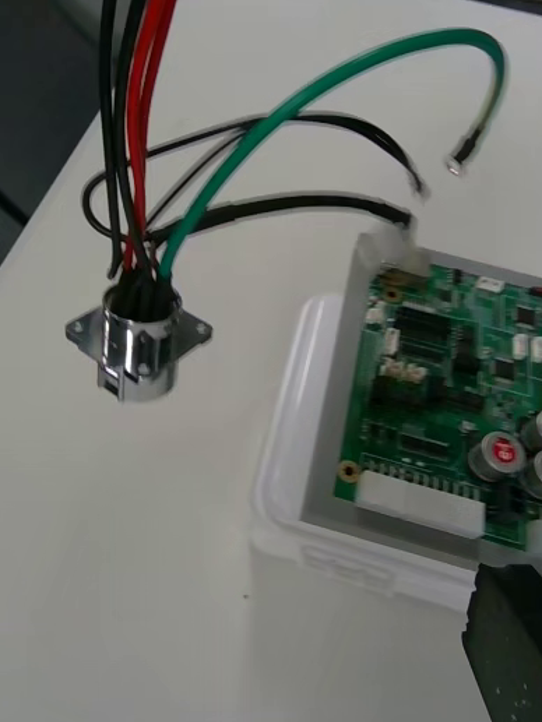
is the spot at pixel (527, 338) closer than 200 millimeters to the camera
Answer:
no
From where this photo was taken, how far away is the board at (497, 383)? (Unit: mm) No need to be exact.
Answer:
274
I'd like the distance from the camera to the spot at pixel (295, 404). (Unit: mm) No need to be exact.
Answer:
293
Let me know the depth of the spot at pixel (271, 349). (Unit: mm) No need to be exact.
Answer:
438
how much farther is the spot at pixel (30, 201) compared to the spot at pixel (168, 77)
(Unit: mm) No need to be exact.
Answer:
745
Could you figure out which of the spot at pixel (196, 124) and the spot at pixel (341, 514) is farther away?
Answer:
spot at pixel (196, 124)
